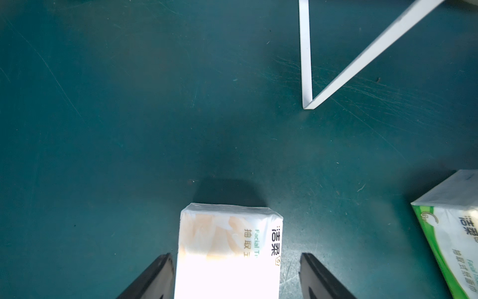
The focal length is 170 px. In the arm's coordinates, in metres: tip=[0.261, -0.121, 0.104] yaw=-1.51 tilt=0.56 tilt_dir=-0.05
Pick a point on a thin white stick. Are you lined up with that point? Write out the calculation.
Thin white stick: at (417, 8)
Spot straight below the gripper: (233, 228)
Offset right in the picture ≈ 0.080 m
Offset up in the picture ≈ 0.110 m
Picture right, in the arm's axes = (cos(yaw), sin(yaw)) = (cos(-1.51), sin(-1.51)) = (0.061, -0.998)
Picture up, in the arm's axes = (-sin(yaw), cos(yaw)) = (0.998, 0.061)
Move = offset right × picture right + offset up × picture up = 0.080 × (0.061, -0.998) + 0.110 × (0.998, 0.061) = (0.115, -0.073) m
Goal = tip + move = (0.261, -0.121) + (0.115, -0.073) = (0.376, -0.194) m
Distance to move = √(0.115² + (-0.073)²) = 0.136 m
Lined up (within 0.02 m)? 0.136 ≥ 0.02, so no
